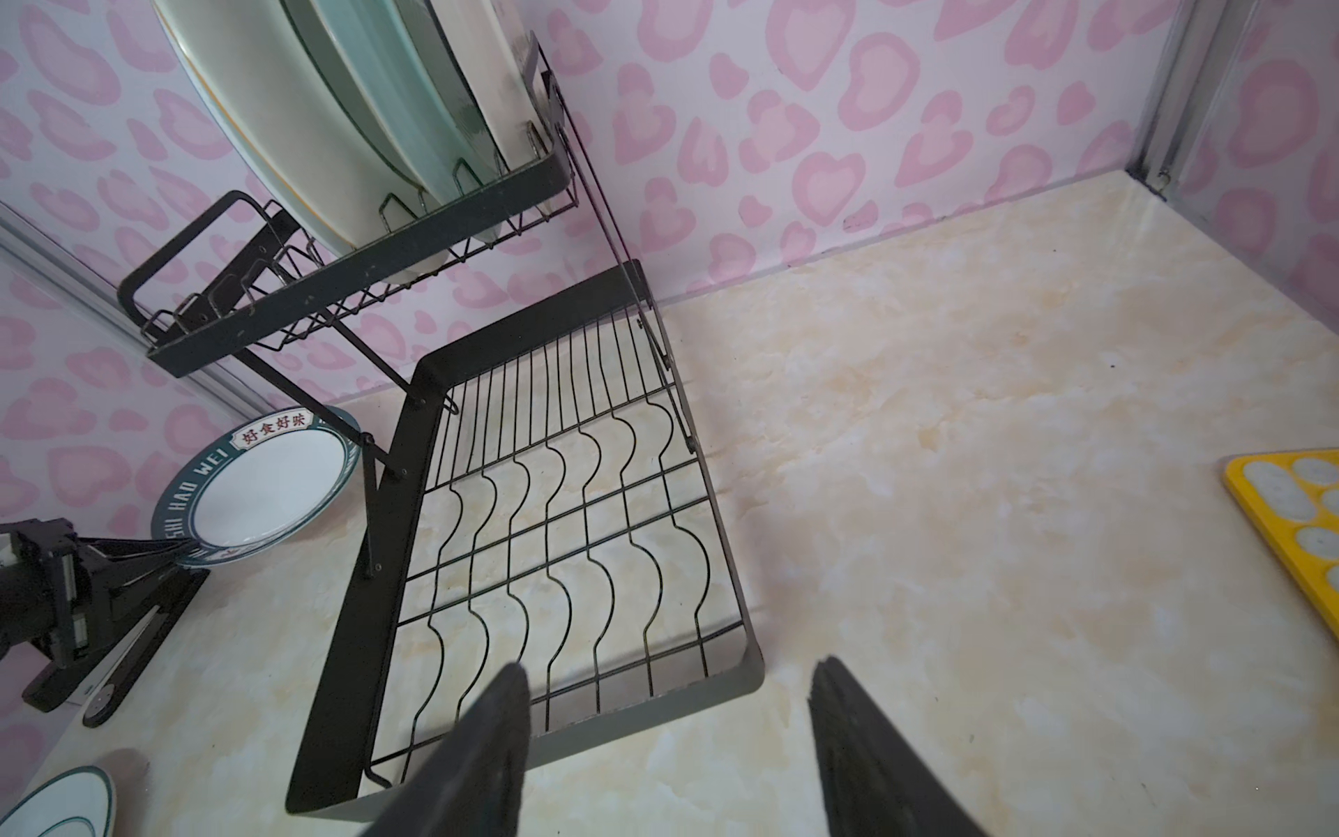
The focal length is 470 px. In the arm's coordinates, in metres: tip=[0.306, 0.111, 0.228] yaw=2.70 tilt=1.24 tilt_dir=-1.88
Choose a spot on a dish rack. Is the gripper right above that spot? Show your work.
Dish rack: at (546, 550)
Spot straight below the gripper: (809, 805)
Gap right in the image ≈ -0.172 m
Gap up in the image ≈ 0.159 m
Image right, in the arm's axes = (cos(yaw), sin(yaw)) = (cos(2.70), sin(2.70)) = (-0.904, 0.427)
Image up, in the arm's axes = (-sin(yaw), cos(yaw)) = (-0.427, -0.904)
Move = gap right × image right + gap up × image up = -0.172 × (-0.904, 0.427) + 0.159 × (-0.427, -0.904) = (0.088, -0.217) m
Target = tip + move = (0.306, 0.111) + (0.088, -0.217) = (0.394, -0.106) m
Length of the move = √(0.088² + (-0.217)²) = 0.234 m
Lined up (within 0.02 m)? 0.234 ≥ 0.02, so no
